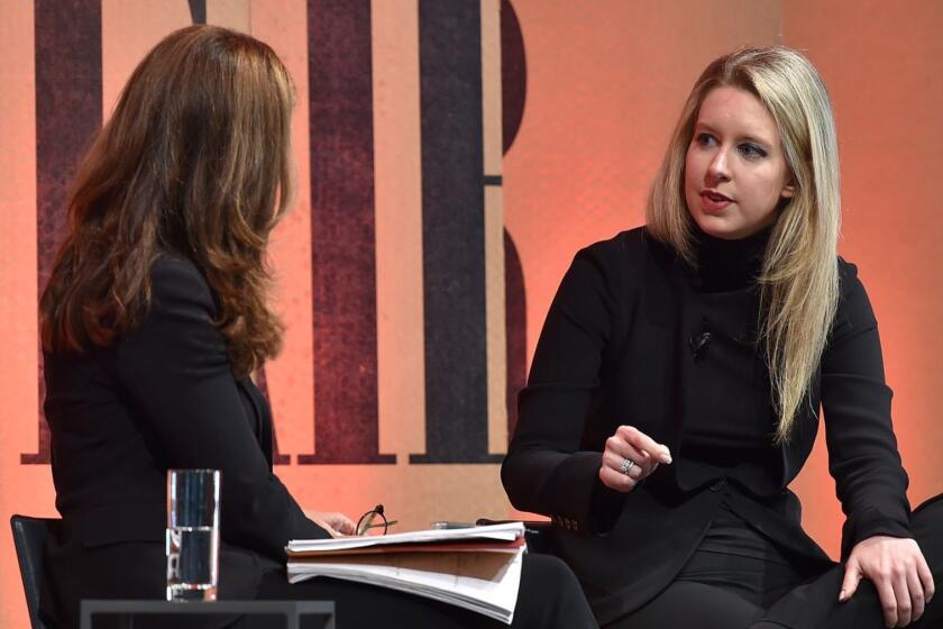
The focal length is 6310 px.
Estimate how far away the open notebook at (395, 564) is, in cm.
718.5
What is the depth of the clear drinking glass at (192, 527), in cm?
710.1
